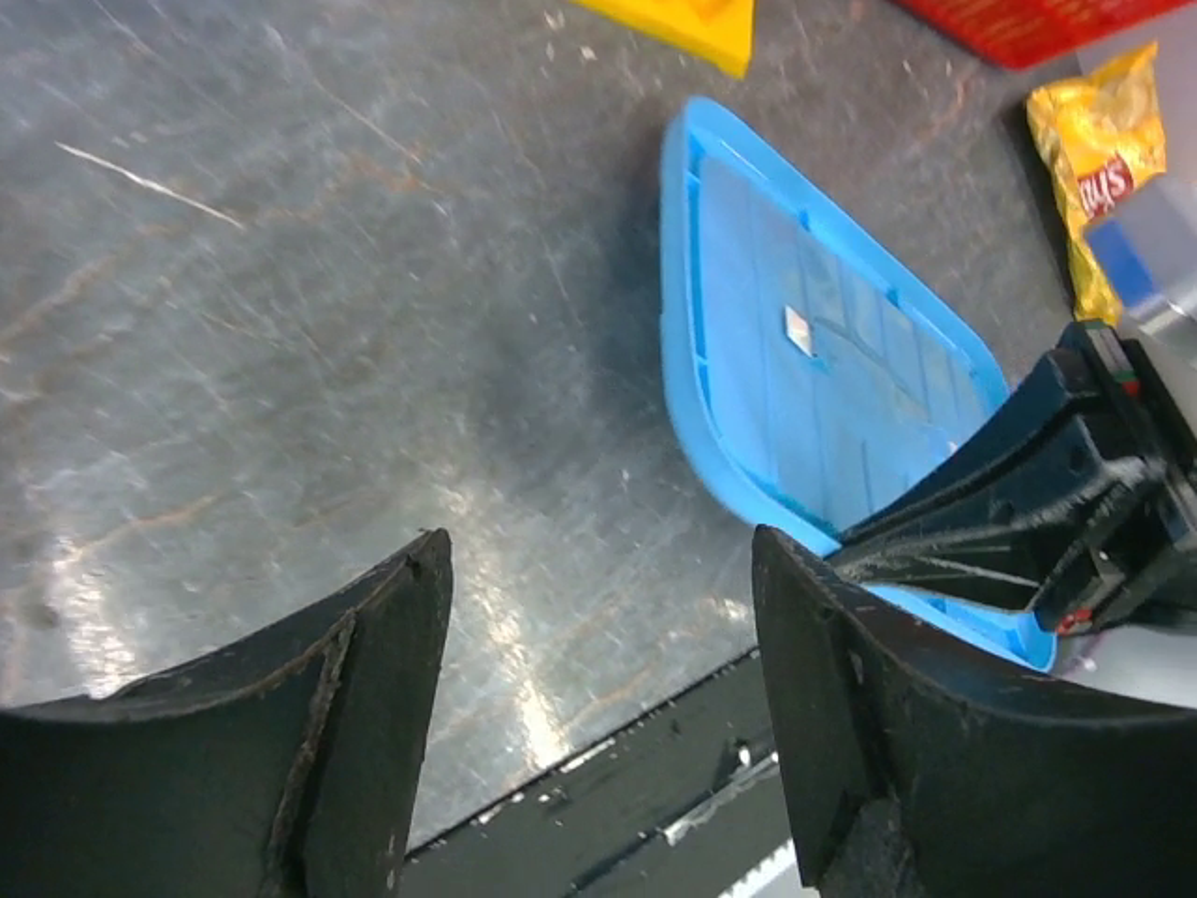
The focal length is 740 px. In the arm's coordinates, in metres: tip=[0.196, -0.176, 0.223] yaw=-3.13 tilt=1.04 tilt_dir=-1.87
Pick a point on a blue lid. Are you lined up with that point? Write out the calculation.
Blue lid: pixel (825, 382)
Spot straight below the gripper: (390, 534)
Gap right in the picture ~ 0.190 m
Gap up in the picture ~ 0.073 m
Picture right, in the arm's axes = (cos(yaw), sin(yaw)) = (cos(-3.13), sin(-3.13)) = (-1.000, -0.012)
Picture up, in the arm's axes = (-sin(yaw), cos(yaw)) = (0.012, -1.000)
Move = gap right * picture right + gap up * picture up = 0.190 * (-1.000, -0.012) + 0.073 * (0.012, -1.000) = (-0.189, -0.075) m
Target = tip + move = (0.196, -0.176) + (-0.189, -0.075) = (0.007, -0.251) m
Distance to move = sqrt((-0.189)**2 + (-0.075)**2) = 0.203 m
Lined up (within 0.02 m)? 0.203 >= 0.02, so no
